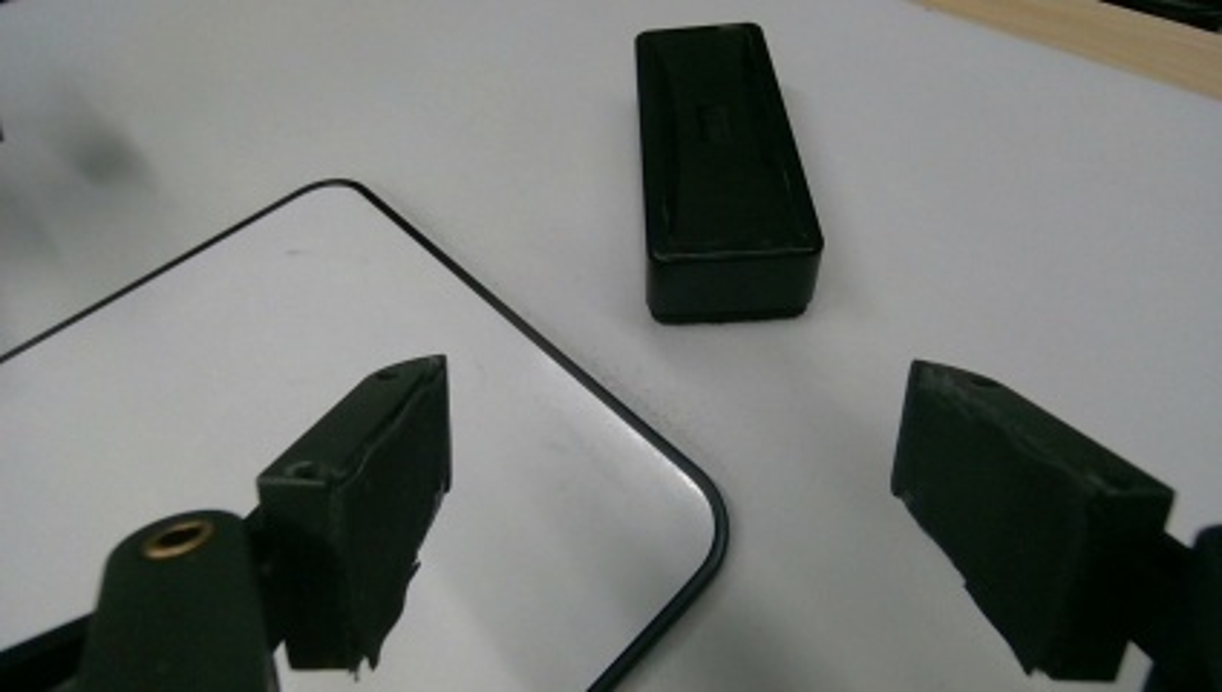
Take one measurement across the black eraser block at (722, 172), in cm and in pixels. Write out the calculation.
True size ≈ 4.8 cm
Endpoints: (642, 177), (801, 169)
Size in pixels = √((801 − 642)² + (177 − 169)²) = 159 px
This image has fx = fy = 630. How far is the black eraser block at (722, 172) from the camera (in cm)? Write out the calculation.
Depth = focal length × true size / size in pixels = 630 × 4.8 / 159 = 19.0 cm
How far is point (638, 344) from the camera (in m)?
0.19
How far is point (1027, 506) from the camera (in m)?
0.07
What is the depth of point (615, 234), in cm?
21.7
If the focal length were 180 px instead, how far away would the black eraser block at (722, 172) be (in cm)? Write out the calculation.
Depth = focal length × true size / size in pixels = 180 × 4.8 / 159 = 5.4 cm
